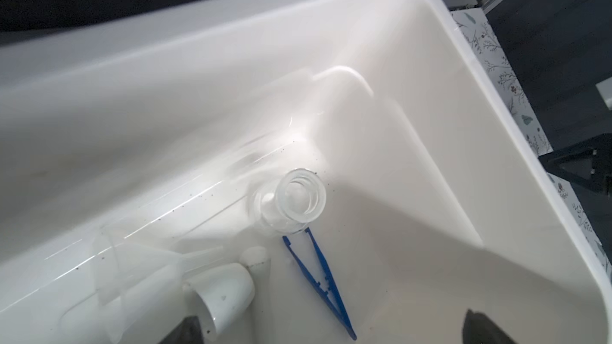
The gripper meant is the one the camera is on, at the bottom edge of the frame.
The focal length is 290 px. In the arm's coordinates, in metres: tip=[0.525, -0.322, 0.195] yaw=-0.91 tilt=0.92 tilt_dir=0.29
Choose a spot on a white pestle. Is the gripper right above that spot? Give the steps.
White pestle: pixel (260, 309)
Spot straight below the gripper: (249, 307)
Gap right in the image: about 0.014 m
Gap up in the image: about -0.003 m
Image right, in the arm's axes = (cos(yaw), sin(yaw)) = (cos(-0.91), sin(-0.91)) = (0.614, -0.790)
Image up, in the arm's axes = (-sin(yaw), cos(yaw)) = (0.790, 0.614)
Move = gap right * image right + gap up * image up = 0.014 * (0.614, -0.790) + (-0.003) * (0.790, 0.614) = (0.006, -0.013) m
Goal = tip + move = (0.525, -0.322) + (0.006, -0.013) = (0.531, -0.335) m
Distance to move = sqrt(0.006^2 + (-0.013)^2) = 0.014 m
Lined up (within 0.02 m)? 0.014 < 0.02, so yes
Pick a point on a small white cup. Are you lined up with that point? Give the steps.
Small white cup: pixel (226, 295)
Spot straight below the gripper: (249, 307)
Gap right in the image: about -0.019 m
Gap up in the image: about 0.008 m
Image right, in the arm's axes = (cos(yaw), sin(yaw)) = (cos(-0.91), sin(-0.91)) = (0.614, -0.790)
Image up, in the arm's axes = (-sin(yaw), cos(yaw)) = (0.790, 0.614)
Move = gap right * image right + gap up * image up = -0.019 * (0.614, -0.790) + 0.008 * (0.790, 0.614) = (-0.005, 0.020) m
Goal = tip + move = (0.525, -0.322) + (-0.005, 0.020) = (0.520, -0.302) m
Distance to move = sqrt((-0.005)^2 + 0.020^2) = 0.021 m
Lined up (within 0.02 m)? 0.021 >= 0.02, so no
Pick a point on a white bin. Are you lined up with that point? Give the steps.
White bin: pixel (501, 121)
Spot straight below the gripper: (249, 307)
Gap right in the image: about 0.104 m
Gap up in the image: about 0.094 m
Image right, in the arm's axes = (cos(yaw), sin(yaw)) = (cos(-0.91), sin(-0.91)) = (0.614, -0.790)
Image up, in the arm's axes = (-sin(yaw), cos(yaw)) = (0.790, 0.614)
Move = gap right * image right + gap up * image up = 0.104 * (0.614, -0.790) + 0.094 * (0.790, 0.614) = (0.138, -0.024) m
Goal = tip + move = (0.525, -0.322) + (0.138, -0.024) = (0.663, -0.346) m
Distance to move = sqrt(0.138^2 + (-0.024)^2) = 0.140 m
Lined up (within 0.02 m)? 0.140 >= 0.02, so no
